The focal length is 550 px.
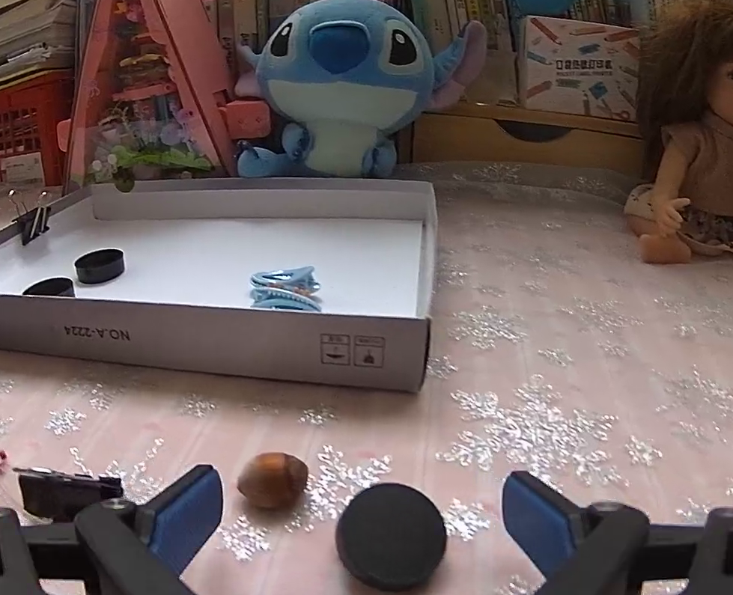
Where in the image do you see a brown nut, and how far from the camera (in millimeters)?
(272, 480), 175 millimeters

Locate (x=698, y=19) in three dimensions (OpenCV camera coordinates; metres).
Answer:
(0.266, -0.231, 0.352)

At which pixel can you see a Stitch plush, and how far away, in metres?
(338, 82), 0.415 metres

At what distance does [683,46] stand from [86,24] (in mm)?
594

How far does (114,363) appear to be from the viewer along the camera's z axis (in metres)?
0.248

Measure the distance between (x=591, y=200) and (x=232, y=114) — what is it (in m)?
0.340

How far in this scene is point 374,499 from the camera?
15.9cm

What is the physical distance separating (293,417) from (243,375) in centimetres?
3.4

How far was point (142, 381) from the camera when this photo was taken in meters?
0.237

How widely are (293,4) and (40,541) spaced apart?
58.8 cm

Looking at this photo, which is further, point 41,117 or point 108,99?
point 41,117

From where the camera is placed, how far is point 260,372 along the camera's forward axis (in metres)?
0.239

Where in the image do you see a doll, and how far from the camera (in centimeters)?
[727, 150], 39.4 centimeters

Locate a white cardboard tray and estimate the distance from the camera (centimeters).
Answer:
[195, 352], 23.8 centimeters

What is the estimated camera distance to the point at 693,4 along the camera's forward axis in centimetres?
35.5

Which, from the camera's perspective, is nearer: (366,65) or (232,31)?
(366,65)

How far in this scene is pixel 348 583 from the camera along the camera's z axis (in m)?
0.151

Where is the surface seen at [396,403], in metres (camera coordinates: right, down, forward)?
(0.013, 0.044, 0.231)

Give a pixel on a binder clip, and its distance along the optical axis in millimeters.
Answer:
(34, 217), 372 millimeters

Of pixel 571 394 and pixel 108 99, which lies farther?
pixel 108 99

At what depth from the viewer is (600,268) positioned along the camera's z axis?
36.8 cm

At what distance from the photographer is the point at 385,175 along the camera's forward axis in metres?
0.448
